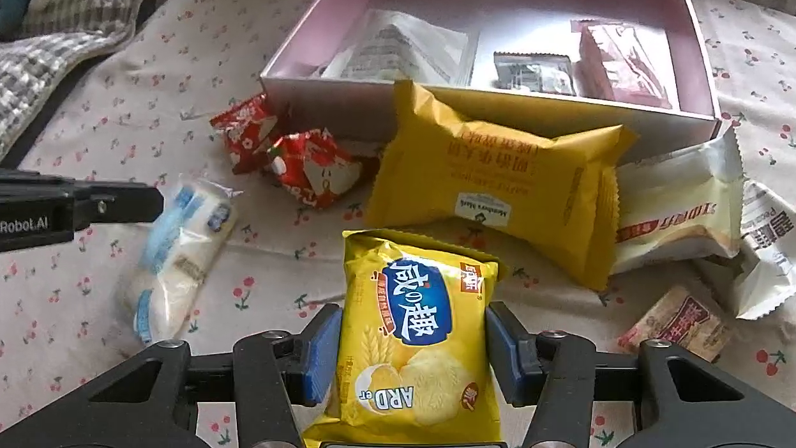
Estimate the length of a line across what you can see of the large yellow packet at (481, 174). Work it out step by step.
Physical size ≈ 11.7 cm
Edges: (385, 148), (619, 211)
Apparent size = √((619 − 385)² + (211 − 148)²) = 242 px
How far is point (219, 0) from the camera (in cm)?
45.1
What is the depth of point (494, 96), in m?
0.226
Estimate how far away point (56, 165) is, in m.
0.342
